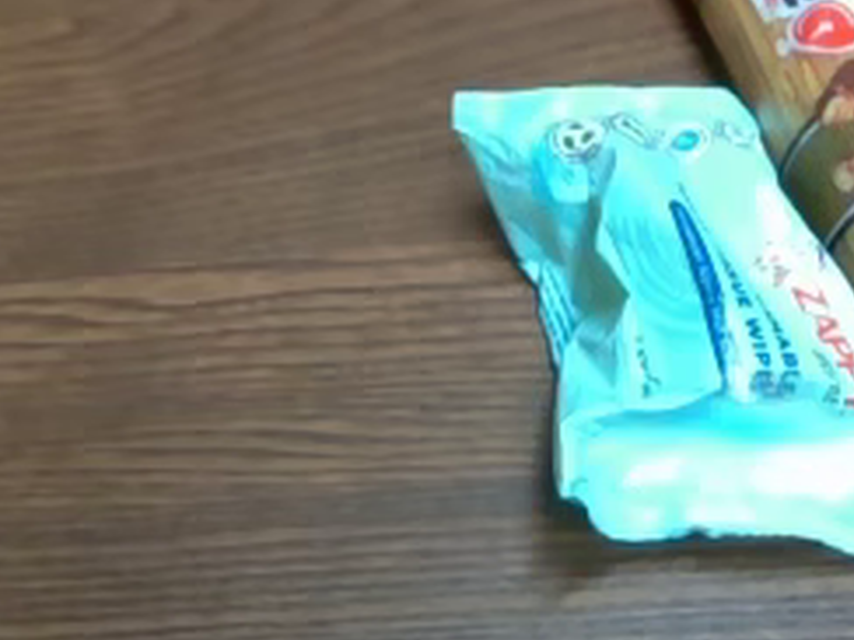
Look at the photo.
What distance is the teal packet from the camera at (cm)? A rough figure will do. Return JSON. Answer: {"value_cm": 24}
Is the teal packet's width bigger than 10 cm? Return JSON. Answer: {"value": false}
